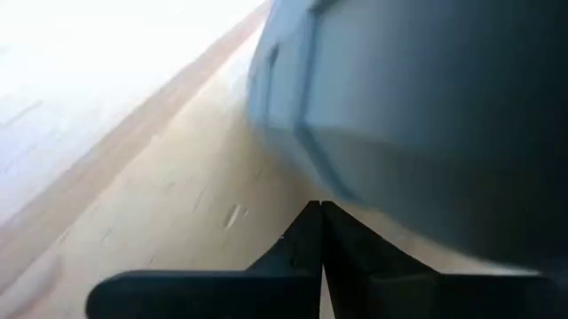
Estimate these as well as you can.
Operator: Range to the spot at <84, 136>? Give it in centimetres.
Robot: Looks like 9.5 cm.
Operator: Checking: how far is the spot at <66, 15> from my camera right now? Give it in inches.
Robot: About 4.3 in from the camera.
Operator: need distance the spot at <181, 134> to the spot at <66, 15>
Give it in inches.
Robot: Best guess: 2.6 in.
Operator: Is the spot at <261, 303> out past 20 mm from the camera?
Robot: Yes
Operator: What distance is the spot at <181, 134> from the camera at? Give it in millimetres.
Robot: That's 108 mm.
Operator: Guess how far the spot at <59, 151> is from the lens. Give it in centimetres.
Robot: I'd say 9.1 cm.
